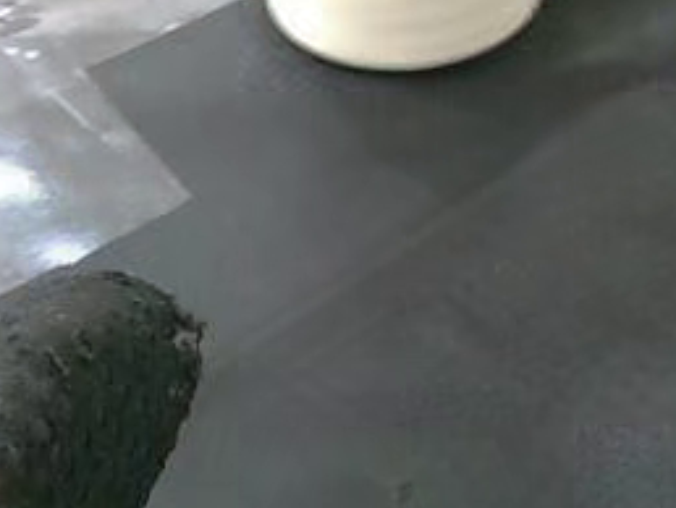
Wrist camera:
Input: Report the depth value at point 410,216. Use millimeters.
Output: 186 millimeters
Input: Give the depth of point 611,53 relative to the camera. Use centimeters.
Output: 21.1 centimeters
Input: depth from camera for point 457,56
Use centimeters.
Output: 20.5 centimeters
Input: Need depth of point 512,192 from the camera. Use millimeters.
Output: 188 millimeters
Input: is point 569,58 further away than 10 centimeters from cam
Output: Yes
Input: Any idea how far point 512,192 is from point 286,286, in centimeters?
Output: 4.4 centimeters
